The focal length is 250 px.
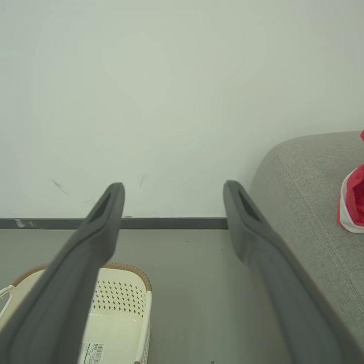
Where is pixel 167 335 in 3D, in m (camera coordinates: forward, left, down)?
(0.535, 0.031, 0.330)

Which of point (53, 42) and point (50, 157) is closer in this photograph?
point (53, 42)

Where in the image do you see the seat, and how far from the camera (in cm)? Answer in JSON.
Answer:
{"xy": [342, 262], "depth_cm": 27.9}

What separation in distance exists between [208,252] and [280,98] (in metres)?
0.438

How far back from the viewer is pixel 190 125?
0.592m

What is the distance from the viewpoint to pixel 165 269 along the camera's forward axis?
67.5 cm

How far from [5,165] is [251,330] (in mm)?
766

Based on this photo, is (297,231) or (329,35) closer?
(297,231)

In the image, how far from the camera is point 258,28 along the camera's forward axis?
1.549ft

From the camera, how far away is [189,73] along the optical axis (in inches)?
20.66

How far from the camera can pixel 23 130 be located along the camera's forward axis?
619 mm

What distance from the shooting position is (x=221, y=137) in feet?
1.986

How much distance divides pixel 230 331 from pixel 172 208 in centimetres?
34.3

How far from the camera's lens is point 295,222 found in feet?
1.207

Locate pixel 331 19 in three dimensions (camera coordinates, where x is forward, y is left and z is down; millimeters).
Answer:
(459, -270, -294)

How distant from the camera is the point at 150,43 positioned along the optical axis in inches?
19.43

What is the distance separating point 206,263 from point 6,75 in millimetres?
681

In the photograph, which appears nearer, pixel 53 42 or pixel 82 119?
pixel 53 42
